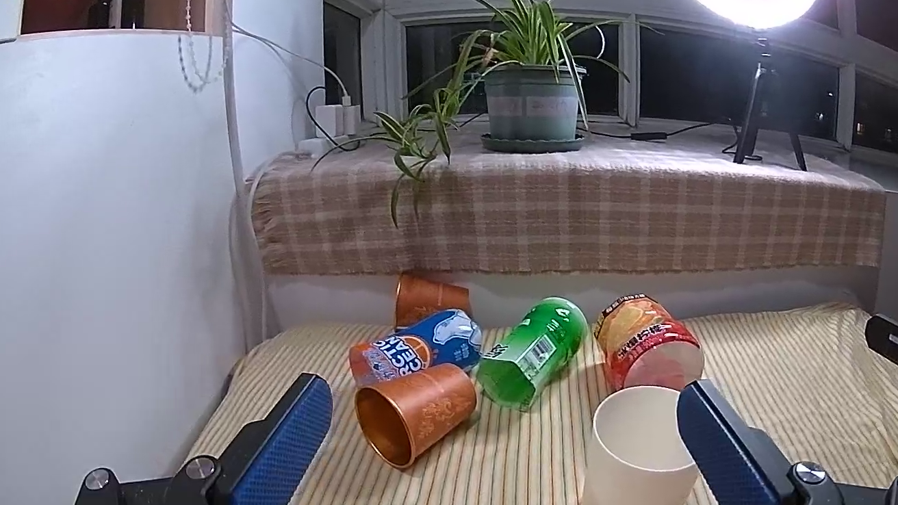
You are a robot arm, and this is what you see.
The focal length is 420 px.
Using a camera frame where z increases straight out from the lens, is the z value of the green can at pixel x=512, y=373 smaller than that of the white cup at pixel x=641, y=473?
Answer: No.
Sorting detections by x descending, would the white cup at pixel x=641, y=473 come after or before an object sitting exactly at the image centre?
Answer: Before.
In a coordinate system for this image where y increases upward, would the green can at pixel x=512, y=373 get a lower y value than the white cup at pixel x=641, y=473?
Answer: No.
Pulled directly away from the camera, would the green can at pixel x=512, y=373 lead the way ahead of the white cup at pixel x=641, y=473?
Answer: Yes.
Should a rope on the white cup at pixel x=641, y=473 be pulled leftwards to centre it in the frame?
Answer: Yes.
